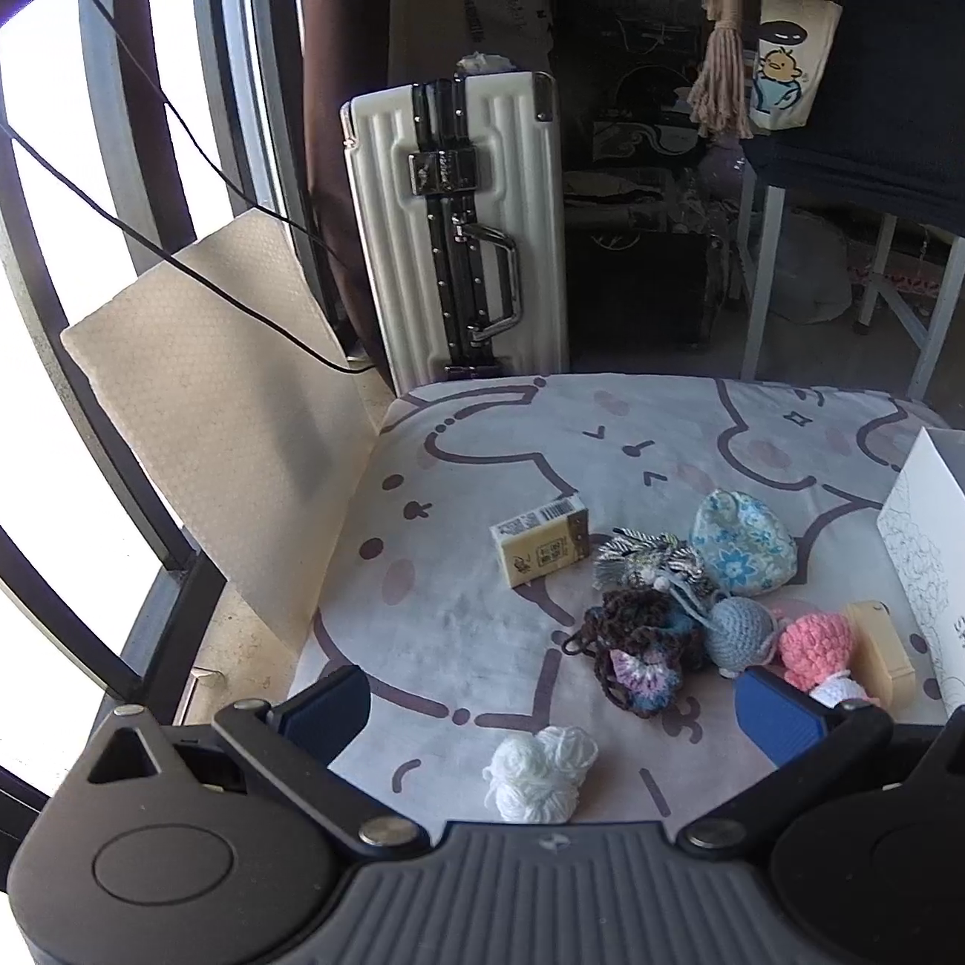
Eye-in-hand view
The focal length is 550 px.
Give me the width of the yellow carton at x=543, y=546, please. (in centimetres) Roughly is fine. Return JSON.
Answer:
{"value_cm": 8}
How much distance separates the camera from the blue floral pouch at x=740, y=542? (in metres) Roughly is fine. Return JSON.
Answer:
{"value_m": 0.43}
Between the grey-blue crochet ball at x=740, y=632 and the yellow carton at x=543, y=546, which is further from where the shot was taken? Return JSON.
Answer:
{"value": "yellow carton"}
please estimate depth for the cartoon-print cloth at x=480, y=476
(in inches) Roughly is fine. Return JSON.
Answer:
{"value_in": 21}
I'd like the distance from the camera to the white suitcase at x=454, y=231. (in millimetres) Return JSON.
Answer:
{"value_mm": 529}
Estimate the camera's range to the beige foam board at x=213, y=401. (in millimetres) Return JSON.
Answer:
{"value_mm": 358}
